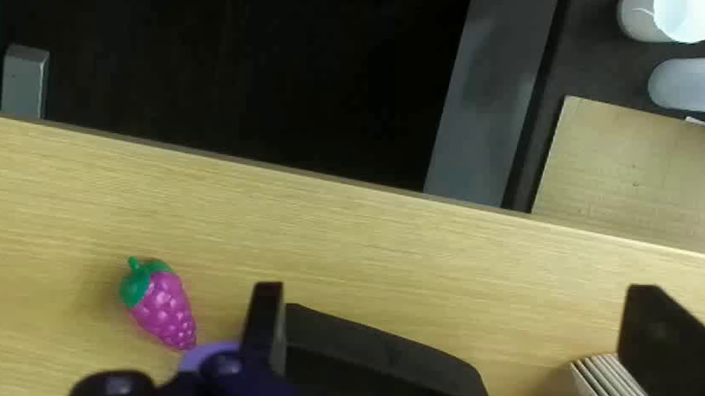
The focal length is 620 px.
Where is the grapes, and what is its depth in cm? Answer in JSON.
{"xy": [164, 308], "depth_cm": 43.6}
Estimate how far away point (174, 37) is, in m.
1.194
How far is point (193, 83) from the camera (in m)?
1.225
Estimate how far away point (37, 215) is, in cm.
45.4
